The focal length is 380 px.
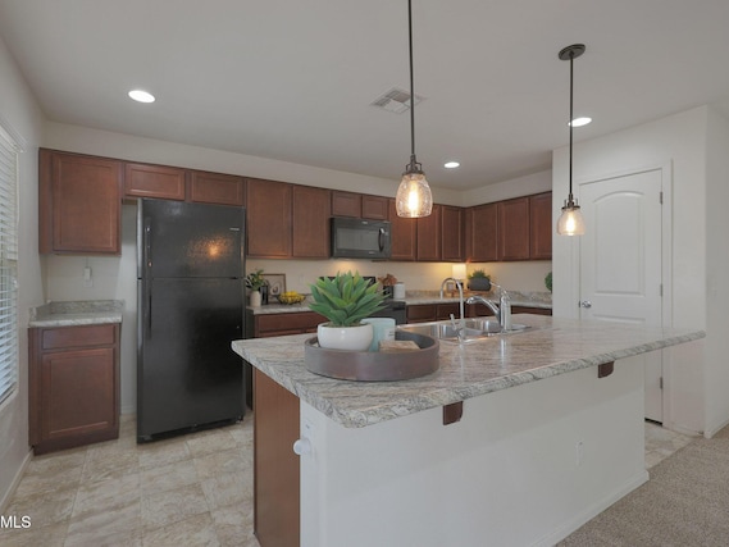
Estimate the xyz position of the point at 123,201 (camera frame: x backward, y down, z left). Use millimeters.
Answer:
(-3077, -590, 1983)

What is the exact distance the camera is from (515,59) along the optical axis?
2.17 metres

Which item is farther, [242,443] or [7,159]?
[242,443]

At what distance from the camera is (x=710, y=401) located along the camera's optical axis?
9.70 ft

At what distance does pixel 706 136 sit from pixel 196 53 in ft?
11.3

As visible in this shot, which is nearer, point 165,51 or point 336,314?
point 336,314

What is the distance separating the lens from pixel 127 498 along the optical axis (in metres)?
2.03

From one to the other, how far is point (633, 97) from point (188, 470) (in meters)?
3.79

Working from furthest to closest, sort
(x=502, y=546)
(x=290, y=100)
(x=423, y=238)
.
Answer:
(x=423, y=238)
(x=290, y=100)
(x=502, y=546)

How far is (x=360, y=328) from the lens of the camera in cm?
117

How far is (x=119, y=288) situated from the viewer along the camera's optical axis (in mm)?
3241

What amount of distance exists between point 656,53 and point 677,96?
0.76m

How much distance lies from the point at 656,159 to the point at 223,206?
3405mm

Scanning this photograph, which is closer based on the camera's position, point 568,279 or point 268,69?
point 268,69

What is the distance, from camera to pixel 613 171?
3326 mm

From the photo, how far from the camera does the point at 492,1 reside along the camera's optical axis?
1.72 m

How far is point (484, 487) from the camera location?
152 centimetres

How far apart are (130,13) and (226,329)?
6.92 ft

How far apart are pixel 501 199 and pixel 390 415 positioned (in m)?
4.56

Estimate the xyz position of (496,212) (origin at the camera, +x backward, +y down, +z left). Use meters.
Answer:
(-4.72, -0.74, -1.58)

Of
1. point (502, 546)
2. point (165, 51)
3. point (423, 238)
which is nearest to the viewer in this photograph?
point (502, 546)

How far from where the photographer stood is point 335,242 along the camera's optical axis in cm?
399

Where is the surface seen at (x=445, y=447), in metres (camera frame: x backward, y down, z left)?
(-1.39, 0.62, -0.29)
